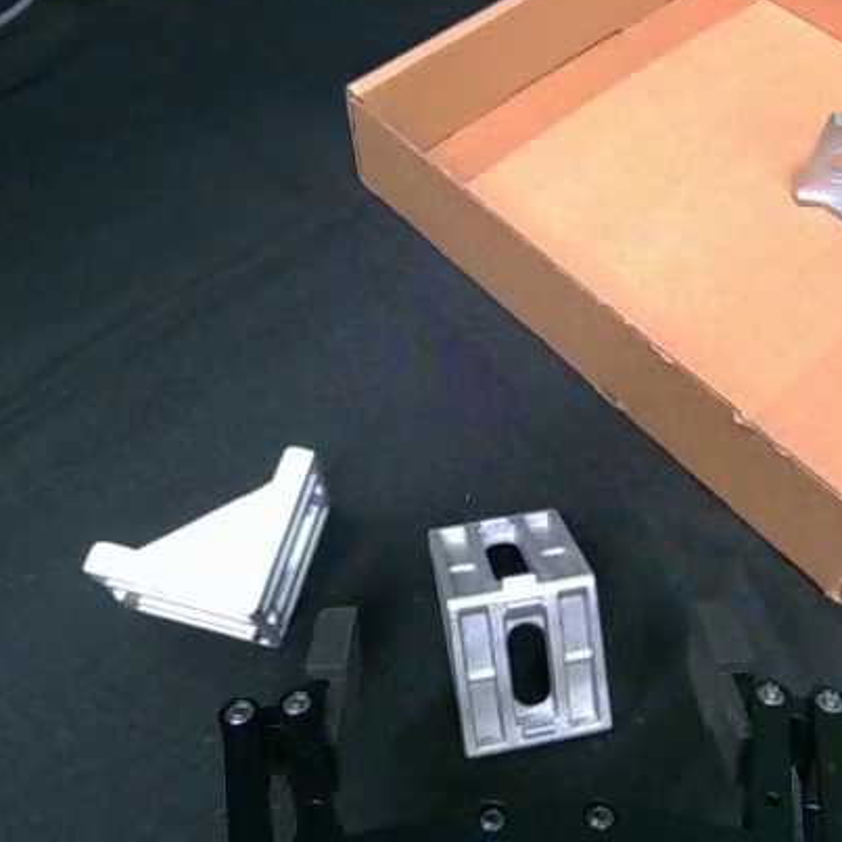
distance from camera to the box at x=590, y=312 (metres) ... 0.220
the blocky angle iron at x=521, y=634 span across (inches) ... 1.4
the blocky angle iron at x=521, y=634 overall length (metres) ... 0.053
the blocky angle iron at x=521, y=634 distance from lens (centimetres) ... 18.8
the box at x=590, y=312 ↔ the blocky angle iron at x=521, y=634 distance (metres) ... 0.084
